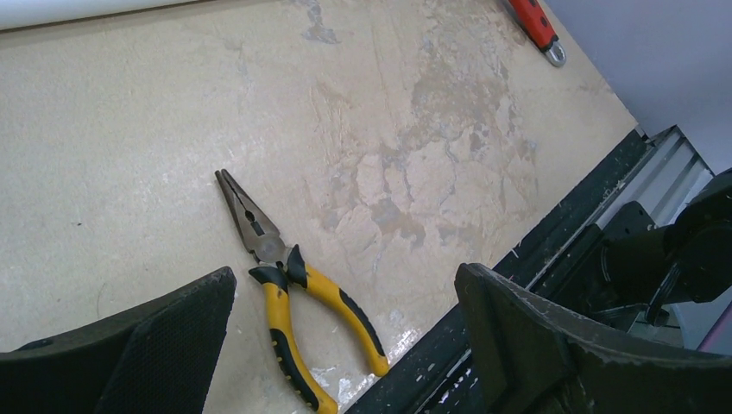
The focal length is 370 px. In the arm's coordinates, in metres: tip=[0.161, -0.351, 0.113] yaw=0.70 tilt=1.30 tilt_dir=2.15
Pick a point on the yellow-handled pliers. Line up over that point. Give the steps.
Yellow-handled pliers: pixel (283, 271)
Where the gripper would land: (297, 310)
Error right in the picture ~ -0.013 m
Error up in the picture ~ 0.022 m
Picture right, in the arm's axes = (cos(yaw), sin(yaw)) = (cos(0.70), sin(0.70)) = (0.765, 0.644)
Picture up, in the arm's axes = (-sin(yaw), cos(yaw)) = (-0.644, 0.765)
Move = error right * picture right + error up * picture up = -0.013 * (0.765, 0.644) + 0.022 * (-0.644, 0.765) = (-0.024, 0.008) m
Goal = tip + move = (0.161, -0.351) + (-0.024, 0.008) = (0.137, -0.343) m
Distance to move = sqrt((-0.024)**2 + 0.008**2) = 0.025 m
Lined up to begin with (within 0.02 m)? 0.025 >= 0.02, so no
